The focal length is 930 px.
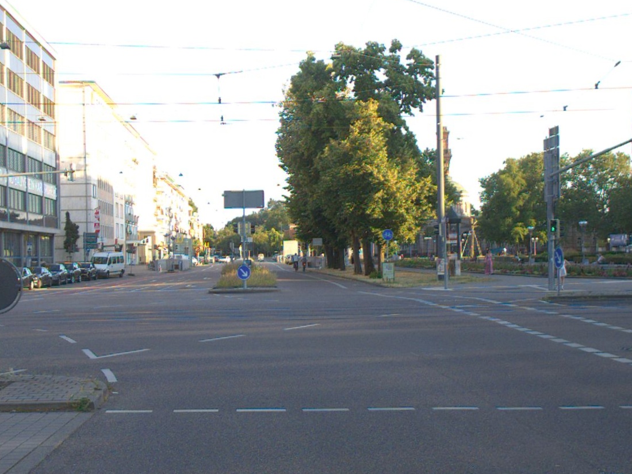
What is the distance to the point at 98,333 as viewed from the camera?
61.8 ft

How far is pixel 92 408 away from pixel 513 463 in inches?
176

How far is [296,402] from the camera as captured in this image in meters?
10.2

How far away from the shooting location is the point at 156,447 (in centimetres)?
776

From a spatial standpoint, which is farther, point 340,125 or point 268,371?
point 340,125

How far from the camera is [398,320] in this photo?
2117 centimetres

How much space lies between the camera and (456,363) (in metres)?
14.0

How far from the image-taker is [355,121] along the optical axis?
198 feet

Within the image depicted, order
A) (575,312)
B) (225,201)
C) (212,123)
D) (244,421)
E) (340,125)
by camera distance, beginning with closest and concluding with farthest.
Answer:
1. (244,421)
2. (575,312)
3. (212,123)
4. (225,201)
5. (340,125)

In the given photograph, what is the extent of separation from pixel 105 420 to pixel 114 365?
4730 millimetres

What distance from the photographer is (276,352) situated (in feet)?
50.3

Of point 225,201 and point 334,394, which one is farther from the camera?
point 225,201

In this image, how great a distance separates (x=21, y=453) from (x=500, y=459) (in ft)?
12.6

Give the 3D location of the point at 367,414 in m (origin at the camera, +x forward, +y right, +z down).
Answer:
(9.55, 0.52, 1.74)

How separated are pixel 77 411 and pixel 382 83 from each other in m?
63.9

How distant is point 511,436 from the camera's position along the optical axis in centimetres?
837

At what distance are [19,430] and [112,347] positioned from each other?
25.7 feet

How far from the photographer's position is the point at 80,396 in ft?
32.6

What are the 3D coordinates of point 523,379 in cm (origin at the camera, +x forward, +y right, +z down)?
(1228, 271, 178)

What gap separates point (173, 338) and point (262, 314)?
652 cm

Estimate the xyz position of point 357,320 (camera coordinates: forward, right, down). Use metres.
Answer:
(21.69, 0.96, 1.85)

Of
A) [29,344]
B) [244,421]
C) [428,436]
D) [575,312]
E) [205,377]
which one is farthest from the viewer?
[575,312]

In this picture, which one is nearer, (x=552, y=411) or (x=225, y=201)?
(x=552, y=411)
